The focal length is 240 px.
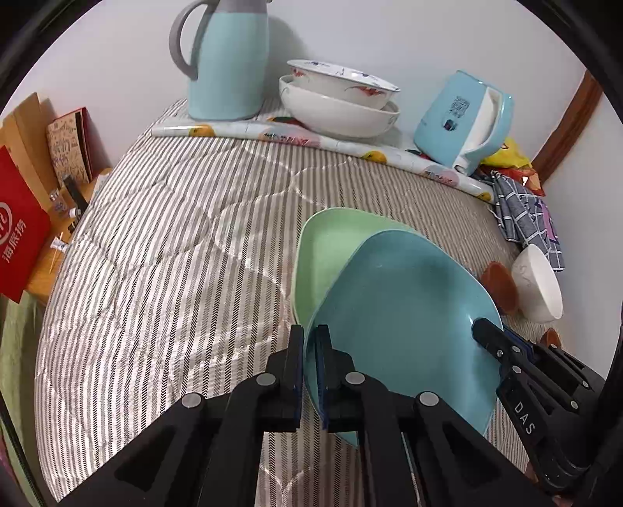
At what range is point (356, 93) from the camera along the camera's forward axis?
0.805ft

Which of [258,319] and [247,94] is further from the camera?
[247,94]

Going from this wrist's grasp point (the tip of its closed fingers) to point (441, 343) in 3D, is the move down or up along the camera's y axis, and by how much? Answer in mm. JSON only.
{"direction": "down", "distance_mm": 20}

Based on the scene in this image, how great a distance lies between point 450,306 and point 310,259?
0.12 meters

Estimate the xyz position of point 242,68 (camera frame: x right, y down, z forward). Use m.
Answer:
(-0.092, -0.286, 0.240)

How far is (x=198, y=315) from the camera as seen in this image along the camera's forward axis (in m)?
0.17

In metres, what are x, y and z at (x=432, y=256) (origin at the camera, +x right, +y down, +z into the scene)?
(0.094, -0.011, 0.163)

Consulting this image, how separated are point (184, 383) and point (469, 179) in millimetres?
491

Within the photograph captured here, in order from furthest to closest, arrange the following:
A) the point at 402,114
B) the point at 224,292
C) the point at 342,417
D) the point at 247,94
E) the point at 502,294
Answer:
the point at 402,114, the point at 247,94, the point at 502,294, the point at 224,292, the point at 342,417

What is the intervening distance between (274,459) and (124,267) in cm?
20.2

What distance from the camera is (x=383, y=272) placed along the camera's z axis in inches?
6.45

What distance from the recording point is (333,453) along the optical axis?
0.14 m

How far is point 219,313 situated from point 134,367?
0.282 feet

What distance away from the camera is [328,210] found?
206 millimetres

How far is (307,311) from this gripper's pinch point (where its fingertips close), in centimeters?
2.9

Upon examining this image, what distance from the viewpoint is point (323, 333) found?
11.1 centimetres

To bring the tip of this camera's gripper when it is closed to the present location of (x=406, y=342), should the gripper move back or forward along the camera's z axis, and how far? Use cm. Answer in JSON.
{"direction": "forward", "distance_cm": 1.9}

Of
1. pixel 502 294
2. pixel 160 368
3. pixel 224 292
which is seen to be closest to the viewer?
pixel 160 368

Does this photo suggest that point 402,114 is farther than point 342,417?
Yes

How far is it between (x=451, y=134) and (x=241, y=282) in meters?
0.42

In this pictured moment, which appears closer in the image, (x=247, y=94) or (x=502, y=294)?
(x=502, y=294)

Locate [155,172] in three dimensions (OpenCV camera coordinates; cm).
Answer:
(-18.5, -11.9, 23.1)

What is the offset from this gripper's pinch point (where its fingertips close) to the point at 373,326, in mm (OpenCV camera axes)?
(43, 2, 18)

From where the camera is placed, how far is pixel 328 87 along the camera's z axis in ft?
0.80

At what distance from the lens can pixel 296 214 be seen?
24.0 centimetres

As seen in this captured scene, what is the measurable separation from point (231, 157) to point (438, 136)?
1.171ft

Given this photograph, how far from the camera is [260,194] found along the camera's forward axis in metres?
0.24
